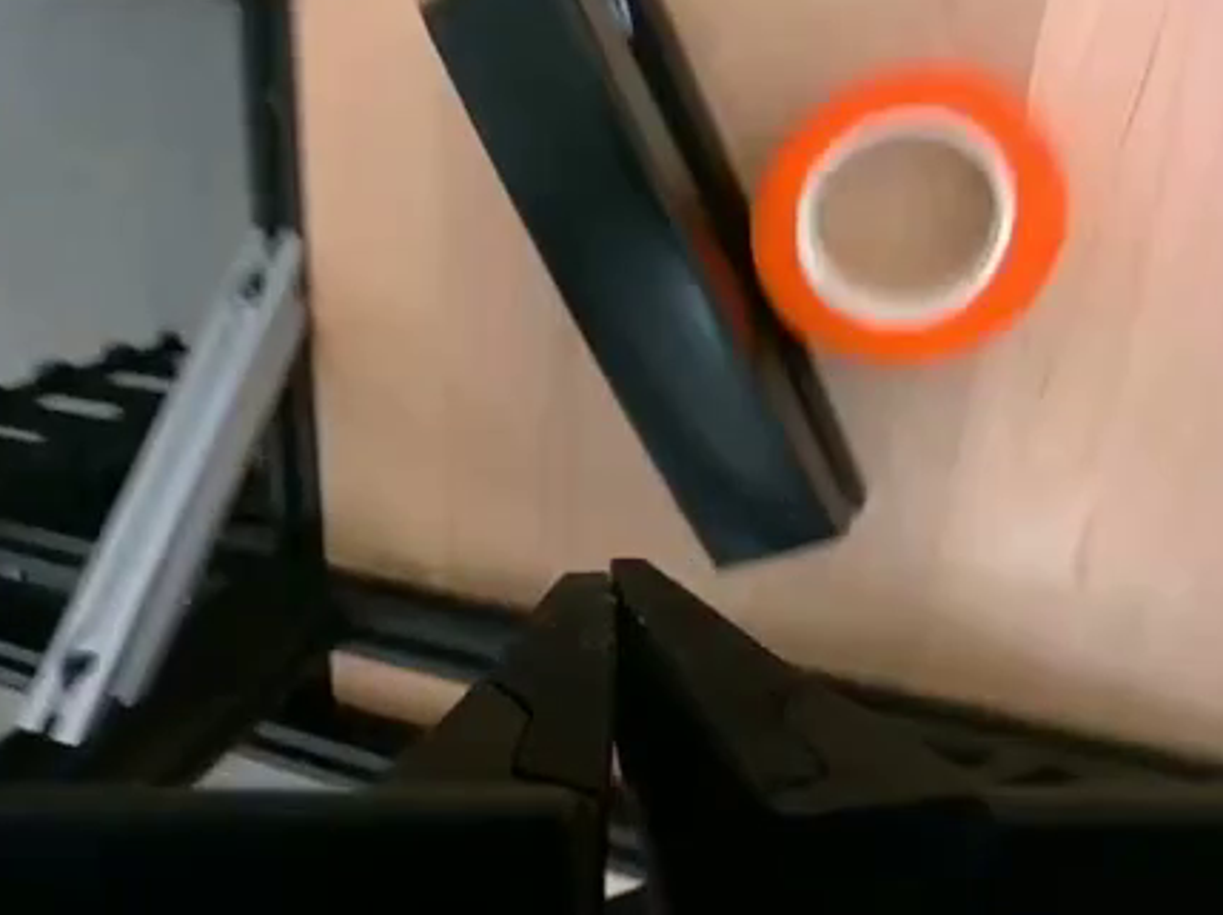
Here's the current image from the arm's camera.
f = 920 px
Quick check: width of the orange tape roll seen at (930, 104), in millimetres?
60 millimetres
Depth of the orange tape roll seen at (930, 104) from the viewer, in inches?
7.1 inches
